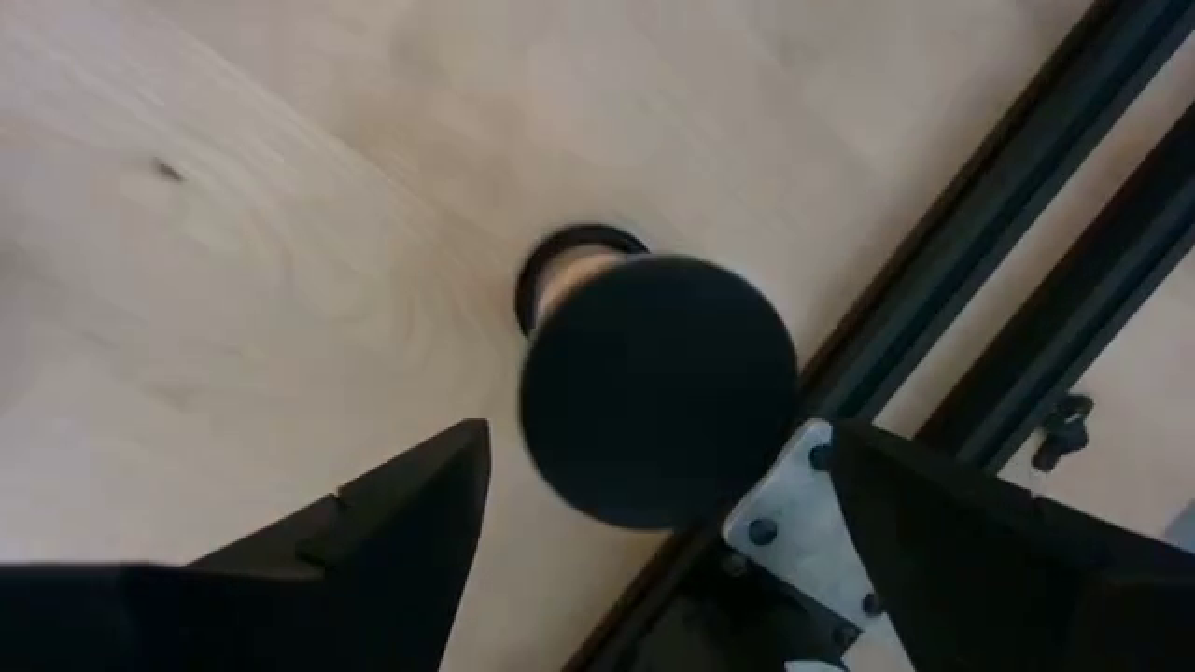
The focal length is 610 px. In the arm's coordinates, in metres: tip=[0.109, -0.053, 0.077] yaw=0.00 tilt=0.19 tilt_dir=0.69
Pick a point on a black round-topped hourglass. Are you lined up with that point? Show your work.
Black round-topped hourglass: at (658, 391)
Where the gripper would land: (657, 444)
Offset right in the image ≈ -0.002 m
Offset up in the image ≈ 0.013 m
Image right, in the arm's axes = (cos(yaw), sin(yaw)) = (cos(0.00), sin(0.00)) = (1.000, 0.000)
Image up, in the arm's axes = (-sin(yaw), cos(yaw)) = (0.000, 1.000)
Move = offset right * image right + offset up * image up = -0.002 * (1.000, 0.000) + 0.013 * (0.000, 1.000) = (-0.002, 0.013) m
New position = tip + move = (0.109, -0.053) + (-0.002, 0.013) = (0.107, -0.040) m
Distance to move = sqrt((-0.002)^2 + 0.013^2) = 0.013 m
Lined up (within 0.02 m)? 0.013 < 0.02, so yes
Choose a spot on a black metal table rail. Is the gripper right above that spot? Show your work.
Black metal table rail: at (971, 245)
Where the gripper would land: (657, 444)
Offset right in the image ≈ 0.116 m
Offset up in the image ≈ 0.029 m
Image right, in the arm's axes = (cos(yaw), sin(yaw)) = (cos(0.00), sin(0.00)) = (1.000, 0.000)
Image up, in the arm's axes = (-sin(yaw), cos(yaw)) = (0.000, 1.000)
Move = offset right * image right + offset up * image up = 0.116 * (1.000, 0.000) + 0.029 * (0.000, 1.000) = (0.116, 0.029) m
New position = tip + move = (0.109, -0.053) + (0.116, 0.029) = (0.225, -0.024) m
Distance to move = sqrt(0.116^2 + 0.029^2) = 0.120 m
Lined up (within 0.02 m)? 0.120 >= 0.02, so no
